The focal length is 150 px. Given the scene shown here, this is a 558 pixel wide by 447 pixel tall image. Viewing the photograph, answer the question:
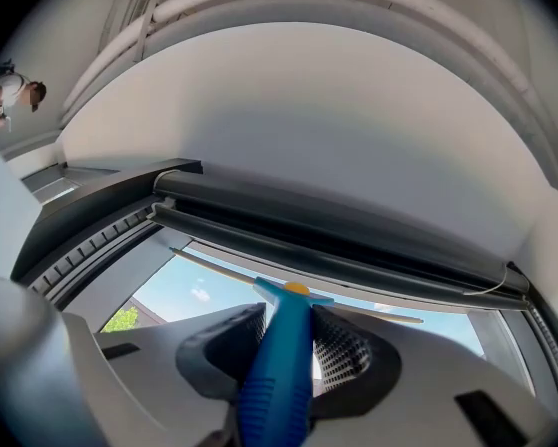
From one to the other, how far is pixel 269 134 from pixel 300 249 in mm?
184

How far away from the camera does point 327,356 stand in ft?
0.231

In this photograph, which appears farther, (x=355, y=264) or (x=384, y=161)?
(x=384, y=161)

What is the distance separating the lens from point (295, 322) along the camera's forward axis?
0.088 m

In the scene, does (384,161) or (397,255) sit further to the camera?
(384,161)

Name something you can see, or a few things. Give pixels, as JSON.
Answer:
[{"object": "blue handle", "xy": [279, 384]}]

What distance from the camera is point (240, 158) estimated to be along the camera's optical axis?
0.791 feet

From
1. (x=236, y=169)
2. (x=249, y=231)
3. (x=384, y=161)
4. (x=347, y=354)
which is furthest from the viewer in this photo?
(x=236, y=169)

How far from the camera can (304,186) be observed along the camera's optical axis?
0.234m

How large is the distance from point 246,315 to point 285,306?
3.2cm

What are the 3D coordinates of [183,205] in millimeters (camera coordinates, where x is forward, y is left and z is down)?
(165, 114, -22)

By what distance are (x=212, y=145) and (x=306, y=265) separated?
0.254 meters

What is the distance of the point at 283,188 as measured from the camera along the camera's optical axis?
24.6cm

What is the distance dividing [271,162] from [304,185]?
0.210ft

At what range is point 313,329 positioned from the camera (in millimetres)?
87

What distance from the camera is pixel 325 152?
7.99 inches

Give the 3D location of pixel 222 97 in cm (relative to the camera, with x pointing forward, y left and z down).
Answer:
(19.9, 9.5, -20.4)

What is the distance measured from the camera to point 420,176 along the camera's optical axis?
0.172m
